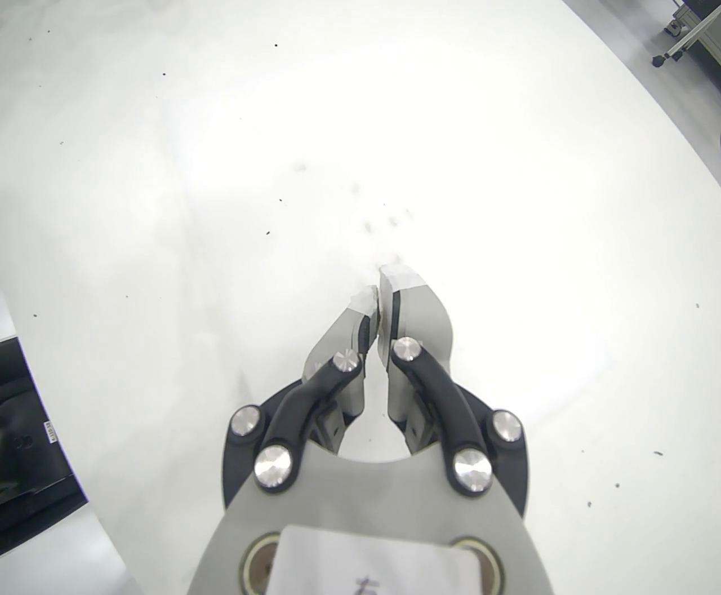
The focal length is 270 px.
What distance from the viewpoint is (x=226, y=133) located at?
0.194 meters

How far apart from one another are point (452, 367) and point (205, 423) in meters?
0.157

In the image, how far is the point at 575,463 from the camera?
169 millimetres

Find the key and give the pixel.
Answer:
(383,322)

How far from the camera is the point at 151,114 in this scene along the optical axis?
0.631 feet

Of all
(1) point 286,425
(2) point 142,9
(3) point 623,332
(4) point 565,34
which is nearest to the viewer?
(1) point 286,425

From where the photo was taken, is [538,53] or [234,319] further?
[538,53]

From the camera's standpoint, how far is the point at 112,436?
0.145m

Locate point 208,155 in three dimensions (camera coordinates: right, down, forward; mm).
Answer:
(-112, -90, 188)

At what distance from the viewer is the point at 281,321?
16.8 cm

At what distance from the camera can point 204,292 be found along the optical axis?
6.58 inches

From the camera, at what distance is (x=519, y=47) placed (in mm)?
254

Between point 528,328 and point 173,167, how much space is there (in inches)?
10.94

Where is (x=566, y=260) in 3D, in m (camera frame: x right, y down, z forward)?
(0.158, -0.016, 0.203)

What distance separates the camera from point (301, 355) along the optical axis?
0.165 m

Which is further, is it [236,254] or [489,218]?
[489,218]

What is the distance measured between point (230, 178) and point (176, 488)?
0.654 feet

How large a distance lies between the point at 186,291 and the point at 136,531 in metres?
0.147
